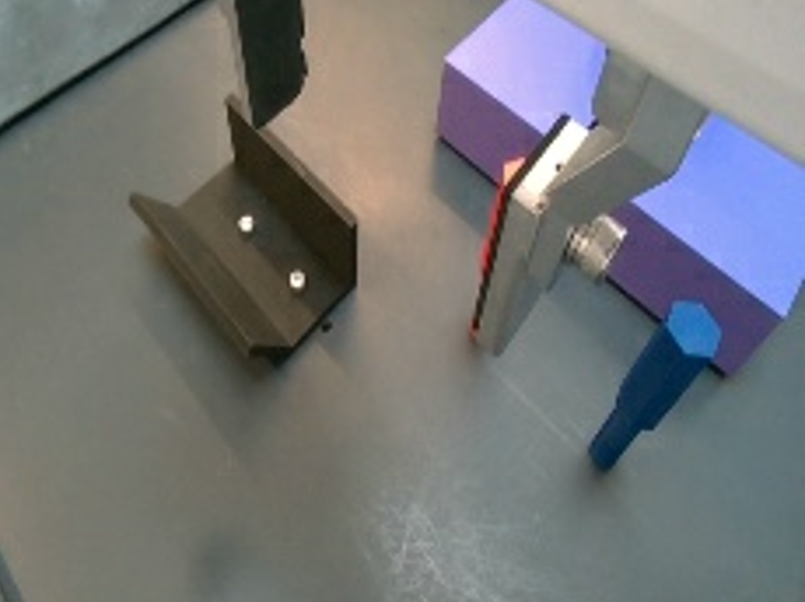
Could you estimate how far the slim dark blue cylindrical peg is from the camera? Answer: 226 mm, roughly.
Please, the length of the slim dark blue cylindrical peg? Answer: Around 97 mm, longest side.
